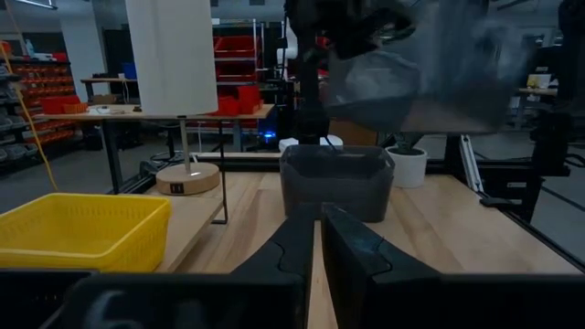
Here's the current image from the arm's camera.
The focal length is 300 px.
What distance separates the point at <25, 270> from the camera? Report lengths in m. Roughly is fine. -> 0.2 m.
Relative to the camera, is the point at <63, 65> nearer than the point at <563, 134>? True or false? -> False.
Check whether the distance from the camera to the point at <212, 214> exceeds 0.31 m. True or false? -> True.
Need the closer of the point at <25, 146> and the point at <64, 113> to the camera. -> The point at <64, 113>.
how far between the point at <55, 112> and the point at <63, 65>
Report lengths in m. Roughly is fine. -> 1.7 m.
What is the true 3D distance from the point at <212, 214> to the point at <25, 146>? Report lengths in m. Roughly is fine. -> 4.0 m.
